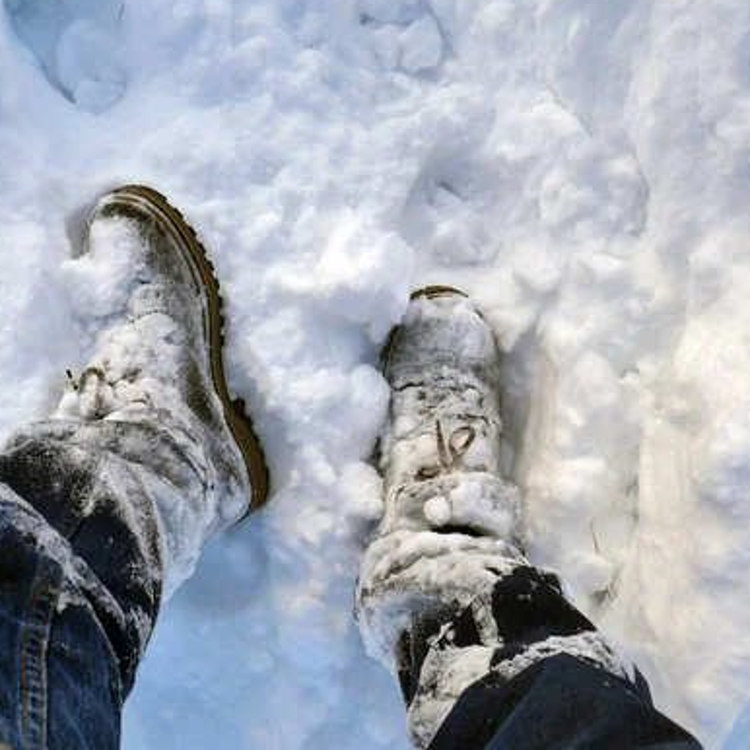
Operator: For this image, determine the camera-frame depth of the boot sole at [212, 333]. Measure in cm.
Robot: 103.5 cm
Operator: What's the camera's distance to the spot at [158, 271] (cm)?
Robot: 104.8 cm
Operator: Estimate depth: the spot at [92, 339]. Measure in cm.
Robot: 104.1 cm
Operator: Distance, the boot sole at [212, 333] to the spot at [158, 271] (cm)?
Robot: 7.4 cm
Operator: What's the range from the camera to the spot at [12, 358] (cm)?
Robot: 98.0 cm
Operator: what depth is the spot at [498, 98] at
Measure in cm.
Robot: 106.0 cm
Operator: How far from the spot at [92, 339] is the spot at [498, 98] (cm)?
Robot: 41.3 cm
